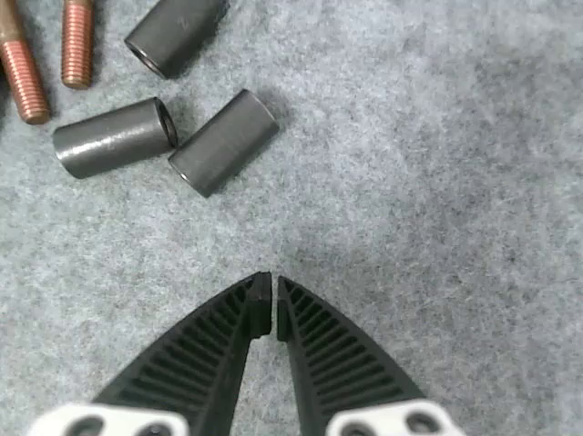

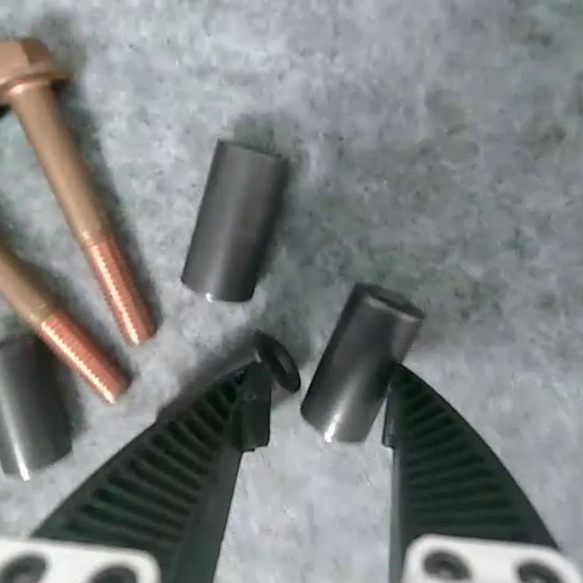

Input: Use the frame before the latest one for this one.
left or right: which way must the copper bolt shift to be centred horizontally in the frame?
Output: right
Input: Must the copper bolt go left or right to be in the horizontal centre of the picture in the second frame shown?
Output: right
